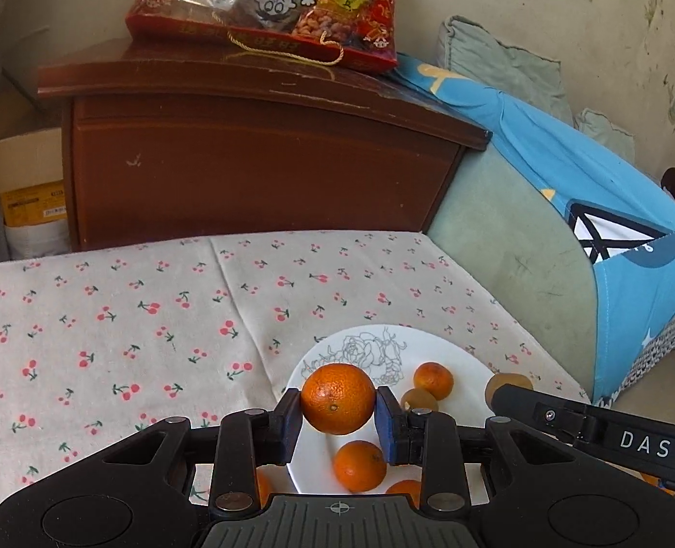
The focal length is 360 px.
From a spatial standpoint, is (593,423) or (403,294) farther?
(403,294)

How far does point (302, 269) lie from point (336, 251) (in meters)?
0.055

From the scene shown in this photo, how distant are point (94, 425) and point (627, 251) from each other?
452 mm

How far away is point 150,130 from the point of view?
27.0 centimetres

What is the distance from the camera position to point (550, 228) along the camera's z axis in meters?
0.347

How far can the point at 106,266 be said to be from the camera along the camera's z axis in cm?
26.5

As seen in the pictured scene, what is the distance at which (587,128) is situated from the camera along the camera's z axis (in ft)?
2.550

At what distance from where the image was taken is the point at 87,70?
7.89 inches

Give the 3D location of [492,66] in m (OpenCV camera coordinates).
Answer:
(0.297, -0.413, 0.576)

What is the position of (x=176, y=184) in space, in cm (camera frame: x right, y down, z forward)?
(-15.2, -8.8, 31.4)

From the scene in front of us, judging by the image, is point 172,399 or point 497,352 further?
point 497,352

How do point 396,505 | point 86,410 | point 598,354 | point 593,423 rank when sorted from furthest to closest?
point 598,354 → point 86,410 → point 593,423 → point 396,505

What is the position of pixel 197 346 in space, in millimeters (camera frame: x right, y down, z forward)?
(-100, 50, 241)

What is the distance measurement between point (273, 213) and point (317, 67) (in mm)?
208

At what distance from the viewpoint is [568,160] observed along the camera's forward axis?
32.0cm

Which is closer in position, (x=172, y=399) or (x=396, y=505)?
(x=396, y=505)

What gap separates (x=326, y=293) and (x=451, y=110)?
312mm

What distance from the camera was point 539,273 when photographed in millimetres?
361

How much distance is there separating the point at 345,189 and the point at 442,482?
0.366 m

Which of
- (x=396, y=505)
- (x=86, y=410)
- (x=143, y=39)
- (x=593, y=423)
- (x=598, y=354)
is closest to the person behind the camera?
(x=396, y=505)

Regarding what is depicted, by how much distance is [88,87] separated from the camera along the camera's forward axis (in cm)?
21.0

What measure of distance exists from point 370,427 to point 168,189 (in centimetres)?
27.3

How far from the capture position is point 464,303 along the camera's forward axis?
389mm
